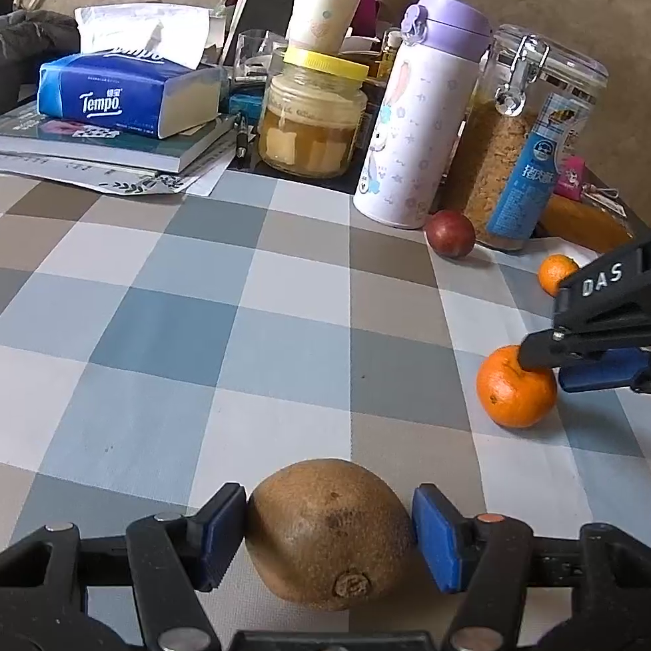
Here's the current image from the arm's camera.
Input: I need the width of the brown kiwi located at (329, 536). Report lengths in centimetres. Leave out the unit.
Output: 4.8
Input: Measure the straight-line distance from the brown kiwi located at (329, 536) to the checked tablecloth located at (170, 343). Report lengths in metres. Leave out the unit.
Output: 0.146
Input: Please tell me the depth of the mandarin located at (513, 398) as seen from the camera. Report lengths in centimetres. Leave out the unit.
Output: 23.2
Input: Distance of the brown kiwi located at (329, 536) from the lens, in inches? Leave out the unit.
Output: 5.1
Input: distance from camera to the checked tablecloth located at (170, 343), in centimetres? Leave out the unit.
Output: 23.6
